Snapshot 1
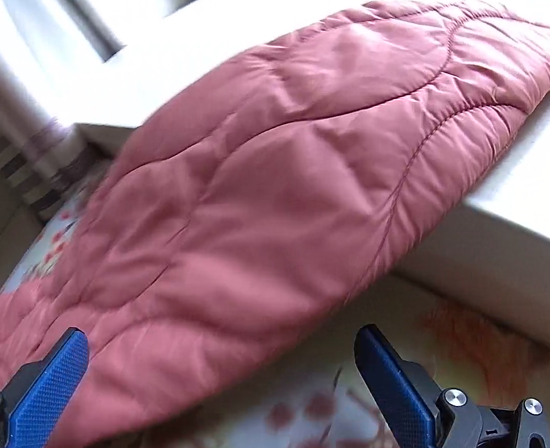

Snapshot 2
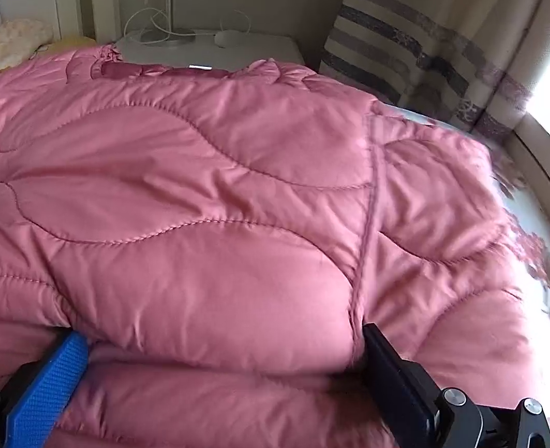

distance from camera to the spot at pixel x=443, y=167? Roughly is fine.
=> approx. 0.17 metres
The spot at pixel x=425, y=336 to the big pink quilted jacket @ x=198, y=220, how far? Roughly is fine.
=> approx. 0.10 metres
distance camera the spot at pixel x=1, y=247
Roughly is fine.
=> approx. 0.08 metres
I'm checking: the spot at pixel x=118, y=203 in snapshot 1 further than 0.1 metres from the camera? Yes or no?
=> yes
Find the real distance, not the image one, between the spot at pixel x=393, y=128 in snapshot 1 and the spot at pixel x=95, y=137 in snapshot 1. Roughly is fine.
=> approx. 0.35 metres
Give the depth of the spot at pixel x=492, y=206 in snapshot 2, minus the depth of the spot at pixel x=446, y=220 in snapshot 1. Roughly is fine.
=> 0.05 metres
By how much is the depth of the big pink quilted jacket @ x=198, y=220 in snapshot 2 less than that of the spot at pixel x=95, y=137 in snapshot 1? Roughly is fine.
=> 0.22 metres
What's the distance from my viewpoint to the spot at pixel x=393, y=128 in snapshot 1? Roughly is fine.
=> approx. 0.09 metres
